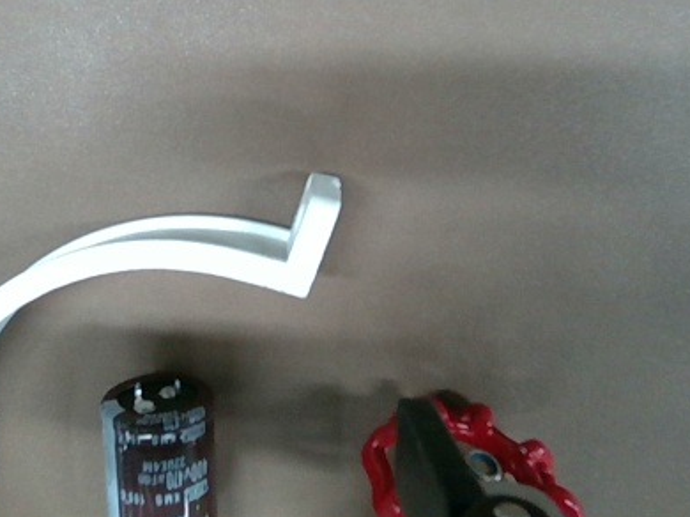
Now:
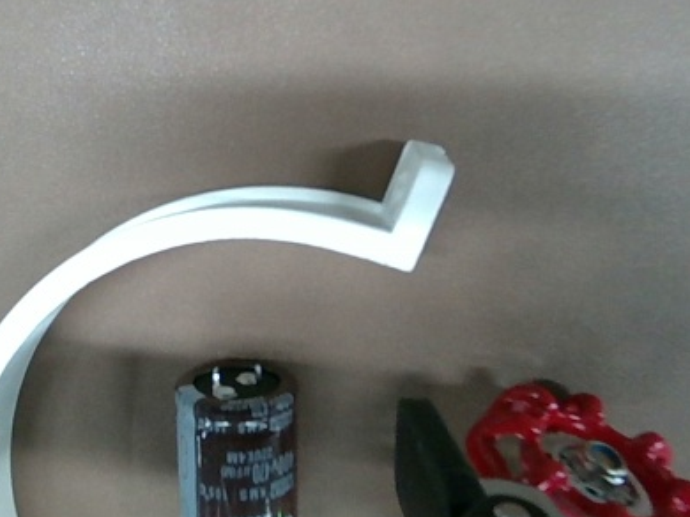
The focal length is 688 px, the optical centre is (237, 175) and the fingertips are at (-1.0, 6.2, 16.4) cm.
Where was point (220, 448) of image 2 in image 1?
[137, 458]
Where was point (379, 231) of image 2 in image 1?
[277, 261]
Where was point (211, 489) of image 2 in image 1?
[130, 494]
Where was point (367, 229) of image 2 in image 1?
[267, 259]
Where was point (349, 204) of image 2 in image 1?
[258, 232]
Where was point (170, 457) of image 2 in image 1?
[106, 462]
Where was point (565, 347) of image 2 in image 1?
[464, 360]
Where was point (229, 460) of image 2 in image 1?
[145, 469]
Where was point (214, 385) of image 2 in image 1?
[136, 399]
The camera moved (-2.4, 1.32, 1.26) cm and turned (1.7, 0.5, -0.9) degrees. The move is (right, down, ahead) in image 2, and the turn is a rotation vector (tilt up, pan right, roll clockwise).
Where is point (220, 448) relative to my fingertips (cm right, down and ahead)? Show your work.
In image 1: (137, 458)
Lens distortion: small
Corrected for the turn = (137, 458) rotated by (-1.7, -0.5, 0.9) degrees = (125, 481)
Parallax in x = 125 - 220 = -95 px
Pixels from centre = 125 - 237 = -112 px
Depth = (focal length × move right - pixels from centre × move ahead) / parallax = (688 × (-2.4) - (-112) × 1.26) / (-95) = (-1651.2 - (-141.12)) / (-95) = -1510.08 / (-95) = 15.9 cm
Right of the camera = (x - centre x) × depth / focal length = (220 - 237) × 15.9 / 688 = -0.4 cm
Down from the camera = (y - centre y) × depth / focal length = (448 - 175) × 15.9 / 688 = 6.3 cm
Offset = (right, down, depth) - fingertips = (-0.4, 6.3, 15.9) - (-1.0, 6.2, 16.4) = (0.6, 0.1, -0.5) cm
Between the fingers? yes
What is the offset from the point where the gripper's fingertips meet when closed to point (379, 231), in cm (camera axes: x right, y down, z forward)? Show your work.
In image 1: (277, 261)
Lens distortion: small
Corrected for the turn = (277, 261) rotated by (-1.7, -0.5, 0.9) degrees = (270, 282)
Parallax in x = 270 - 379 = -109 px
Pixels from centre = 270 - 237 = 33 px
Depth = (focal length × move right - pixels from centre × move ahead) / parallax = (688 × (-2.4) - 33 × 1.26) / (-109) = (-1651.2 - 41.58) / (-109) = -1692.78 / (-109) = 15.5 cm
Right of the camera = (x - centre x) × depth / focal length = (379 - 237) × 15.5 / 688 = 3.2 cm
Down from the camera = (y - centre y) × depth / focal length = (231 - 175) × 15.5 / 688 = 1.3 cm
Offset = (right, down, depth) - fingertips = (3.2, 1.3, 15.5) - (-1.0, 6.2, 16.4) = (4.2, -4.9, -0.9) cm
Between the fingers? no
